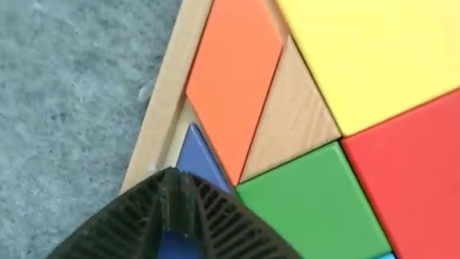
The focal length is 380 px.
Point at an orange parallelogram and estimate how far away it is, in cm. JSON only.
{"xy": [235, 66], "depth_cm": 12.4}
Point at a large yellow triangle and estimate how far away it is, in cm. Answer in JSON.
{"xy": [359, 48], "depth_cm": 11.4}
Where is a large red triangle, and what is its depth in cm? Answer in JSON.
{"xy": [418, 185], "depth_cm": 11.0}
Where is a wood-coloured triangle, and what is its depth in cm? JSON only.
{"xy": [290, 117], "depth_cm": 12.0}
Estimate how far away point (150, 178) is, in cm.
11.5
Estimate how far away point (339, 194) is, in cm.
11.4
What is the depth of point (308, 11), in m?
0.118
